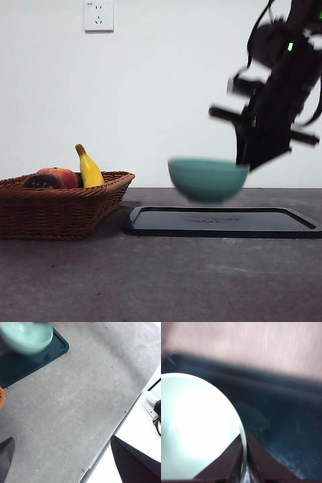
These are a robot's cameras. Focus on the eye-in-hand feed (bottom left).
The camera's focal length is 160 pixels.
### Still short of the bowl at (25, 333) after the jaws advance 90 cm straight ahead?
no

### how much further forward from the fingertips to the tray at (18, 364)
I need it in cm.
~30.2 cm

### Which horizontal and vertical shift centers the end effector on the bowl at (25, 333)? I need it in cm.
left: 10.0 cm, up: 9.3 cm

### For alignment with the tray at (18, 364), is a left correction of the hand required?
yes

